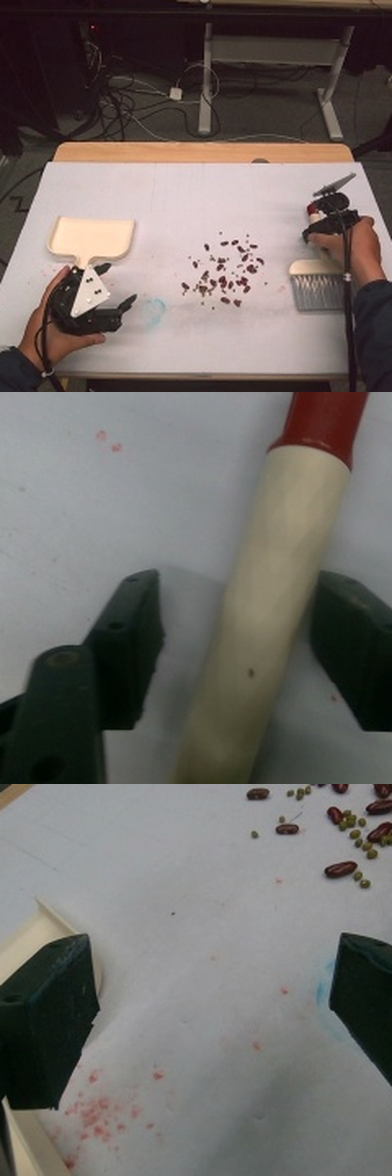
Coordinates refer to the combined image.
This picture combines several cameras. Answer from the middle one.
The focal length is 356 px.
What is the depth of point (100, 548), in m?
0.110
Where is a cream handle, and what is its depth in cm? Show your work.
Position in the image: (280, 556)
Edges: (232, 576), (310, 599)
Apparent size = sqrt((310 - 232)^2 + (599 - 576)^2) = 81 px
Real size: about 2.0 cm
Depth = focal length * real size / apparent size = 356 * 2.0 / 81 = 8.8 cm
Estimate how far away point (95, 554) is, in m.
0.110
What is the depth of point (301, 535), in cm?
8.2
